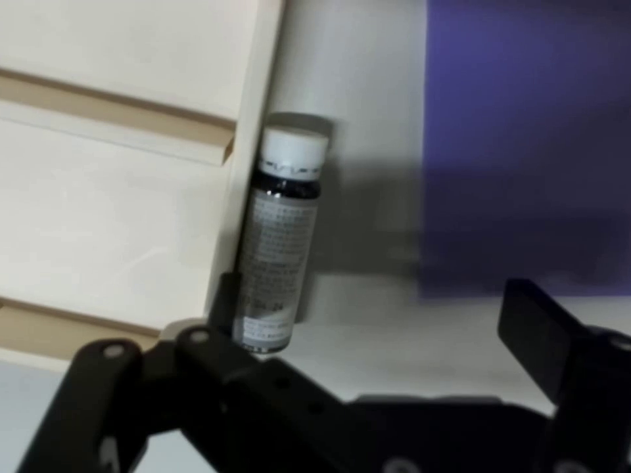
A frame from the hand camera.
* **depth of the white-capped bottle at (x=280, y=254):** 0.16 m
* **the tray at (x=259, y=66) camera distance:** 0.14 m
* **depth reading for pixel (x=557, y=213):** 0.18 m
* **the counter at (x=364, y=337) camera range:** 0.19 m
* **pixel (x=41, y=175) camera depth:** 0.17 m
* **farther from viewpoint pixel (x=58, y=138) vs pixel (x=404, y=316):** pixel (x=404, y=316)
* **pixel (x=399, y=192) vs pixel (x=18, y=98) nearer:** pixel (x=18, y=98)
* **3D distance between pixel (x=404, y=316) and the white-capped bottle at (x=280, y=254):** 0.06 m
